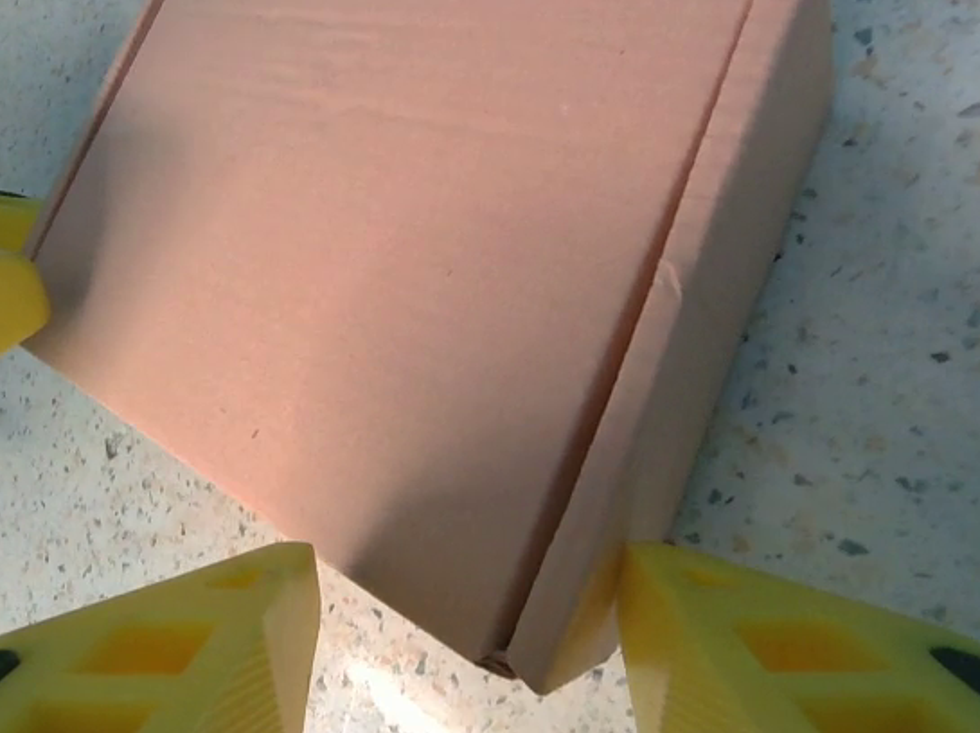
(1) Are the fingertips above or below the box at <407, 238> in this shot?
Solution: below
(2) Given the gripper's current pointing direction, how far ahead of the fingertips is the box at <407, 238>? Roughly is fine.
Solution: 0.04 meters
